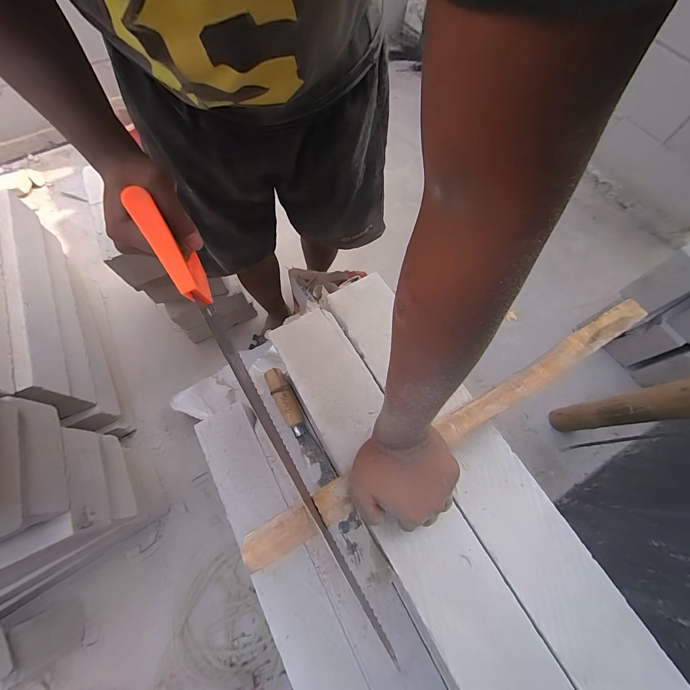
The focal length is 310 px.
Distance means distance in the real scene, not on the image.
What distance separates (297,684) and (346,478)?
37.5cm

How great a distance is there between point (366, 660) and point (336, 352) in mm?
455

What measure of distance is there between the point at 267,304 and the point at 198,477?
22.33 inches

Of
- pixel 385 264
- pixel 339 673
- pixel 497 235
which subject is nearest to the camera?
pixel 497 235

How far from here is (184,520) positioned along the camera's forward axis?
875 millimetres

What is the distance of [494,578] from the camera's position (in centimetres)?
33.5

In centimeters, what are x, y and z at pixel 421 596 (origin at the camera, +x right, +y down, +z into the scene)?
(8.1, 26.8, 32.9)

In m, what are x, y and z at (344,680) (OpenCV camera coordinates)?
(0.000, 0.485, 0.446)

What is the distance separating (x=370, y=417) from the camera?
407 mm

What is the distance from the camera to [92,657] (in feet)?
2.50

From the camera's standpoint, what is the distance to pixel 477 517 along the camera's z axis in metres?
0.36

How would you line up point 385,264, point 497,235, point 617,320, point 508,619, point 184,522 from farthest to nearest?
point 385,264, point 184,522, point 617,320, point 508,619, point 497,235

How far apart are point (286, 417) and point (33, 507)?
1.309ft

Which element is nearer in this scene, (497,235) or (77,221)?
(497,235)

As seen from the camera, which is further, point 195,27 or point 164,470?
point 164,470

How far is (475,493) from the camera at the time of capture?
0.37 meters

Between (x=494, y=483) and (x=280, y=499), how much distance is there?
360mm

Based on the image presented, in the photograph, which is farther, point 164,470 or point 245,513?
point 164,470

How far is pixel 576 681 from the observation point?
29.9 centimetres

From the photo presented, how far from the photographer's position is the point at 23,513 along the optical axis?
0.45m

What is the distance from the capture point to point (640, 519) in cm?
61.4

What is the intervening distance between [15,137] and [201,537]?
1.88 metres

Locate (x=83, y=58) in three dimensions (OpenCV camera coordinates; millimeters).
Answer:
(-239, -261, 281)
